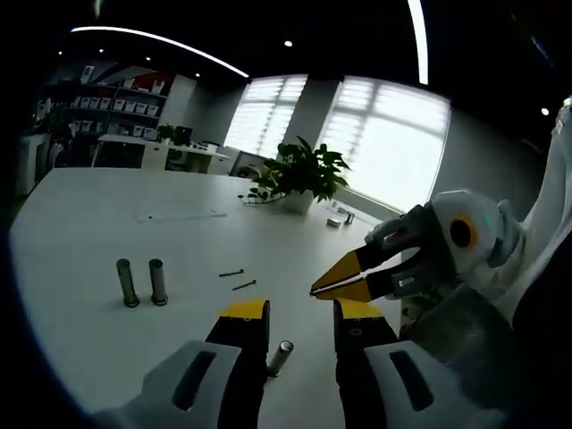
Is the spare cotter pins at (227, 274) more remote from the camera than pixel (222, 201)?
No
I want to know how far pixel (374, 166) is from the camera. In centimetres, please. No need to be exact. Write numbers in words.
Two hundred thirty-three centimetres
Depth-wise, pixel (157, 294) or pixel (367, 177): which comes first?
Pixel (157, 294)
